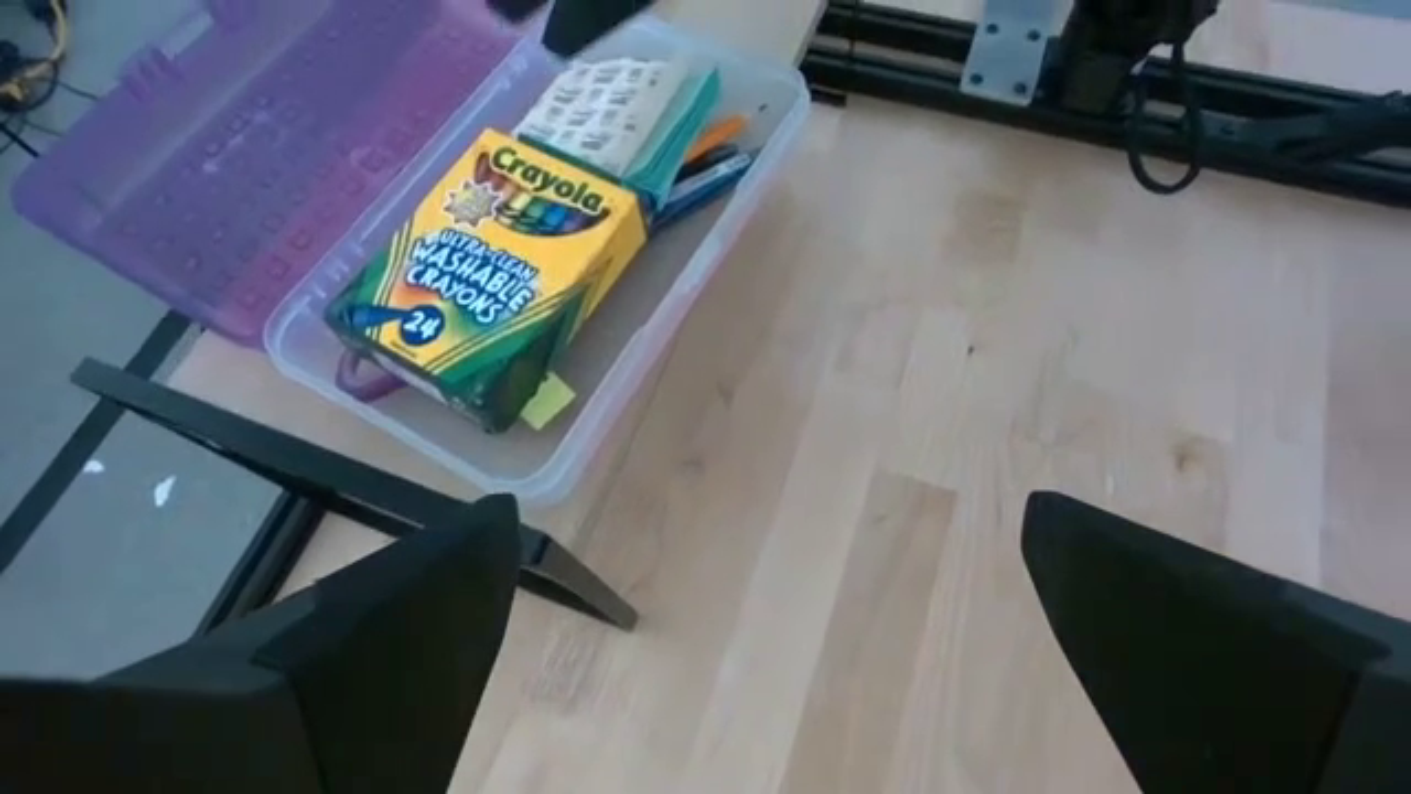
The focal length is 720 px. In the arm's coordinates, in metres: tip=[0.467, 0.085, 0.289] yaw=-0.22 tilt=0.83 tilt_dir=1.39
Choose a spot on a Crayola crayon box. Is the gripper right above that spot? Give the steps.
Crayola crayon box: at (468, 305)
Where the gripper would land: (764, 702)
Error right in the image ≈ -0.099 m
Error up in the image ≈ 0.112 m
Image right, in the arm's axes = (cos(yaw), sin(yaw)) = (cos(-0.22), sin(-0.22)) = (0.976, -0.218)
Image up, in the arm's axes = (-sin(yaw), cos(yaw)) = (0.218, 0.976)
Move = error right × image right + error up × image up = -0.099 × (0.976, -0.218) + 0.112 × (0.218, 0.976) = (-0.072, 0.131) m
New position = tip + move = (0.467, 0.085) + (-0.072, 0.131) = (0.395, 0.216) m
Length of the move = √((-0.072)² + 0.131²) = 0.149 m
Lined up (within 0.02 m)? 0.149 ≥ 0.02, so no
